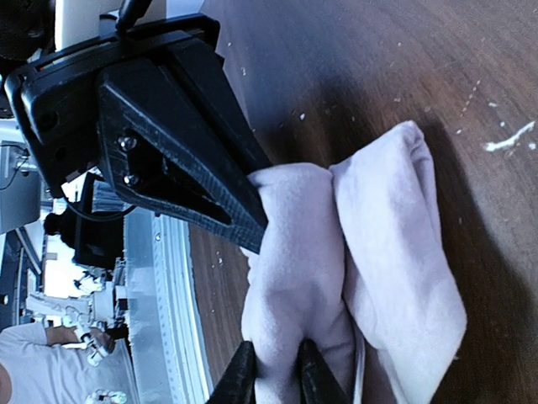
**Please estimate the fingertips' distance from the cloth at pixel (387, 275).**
5.1 cm

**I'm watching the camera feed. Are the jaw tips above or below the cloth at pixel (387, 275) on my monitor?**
below

